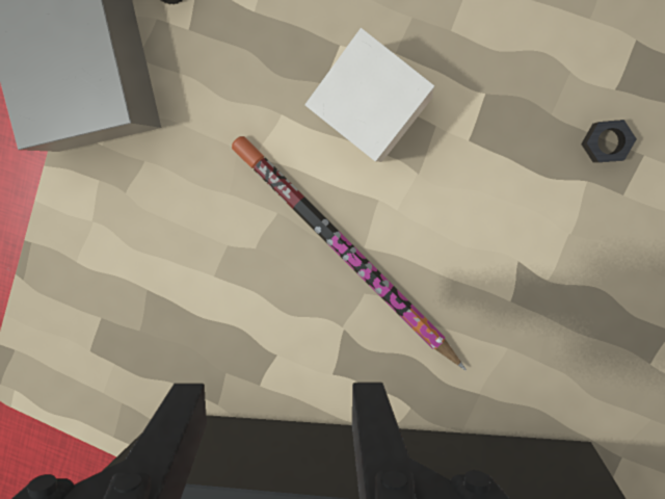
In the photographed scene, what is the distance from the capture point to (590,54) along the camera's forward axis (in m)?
0.218

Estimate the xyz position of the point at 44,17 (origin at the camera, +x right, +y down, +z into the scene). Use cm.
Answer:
(-11.9, -9.6, 22.4)

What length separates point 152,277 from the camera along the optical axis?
26.4 centimetres

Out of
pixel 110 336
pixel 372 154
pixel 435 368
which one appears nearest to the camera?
pixel 372 154

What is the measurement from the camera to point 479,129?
0.229 m

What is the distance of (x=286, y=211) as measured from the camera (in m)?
0.248

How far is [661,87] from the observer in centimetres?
21.6

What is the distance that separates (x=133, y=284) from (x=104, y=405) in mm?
68

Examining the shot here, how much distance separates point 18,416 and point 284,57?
23.4cm

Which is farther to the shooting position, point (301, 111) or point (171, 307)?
point (171, 307)

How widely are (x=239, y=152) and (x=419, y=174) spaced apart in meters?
0.080

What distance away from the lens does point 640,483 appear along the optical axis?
241 mm

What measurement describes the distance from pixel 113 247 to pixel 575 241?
0.699 feet

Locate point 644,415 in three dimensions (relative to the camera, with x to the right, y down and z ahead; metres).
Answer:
(0.136, 0.072, 0.236)

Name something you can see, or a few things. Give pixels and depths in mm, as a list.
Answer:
- nut (621, 147): 216 mm
- pencil (344, 247): 239 mm
- block (371, 96): 201 mm

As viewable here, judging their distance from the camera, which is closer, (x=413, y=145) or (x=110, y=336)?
(x=413, y=145)

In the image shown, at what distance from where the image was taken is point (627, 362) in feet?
0.767

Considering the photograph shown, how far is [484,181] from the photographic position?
0.232 metres
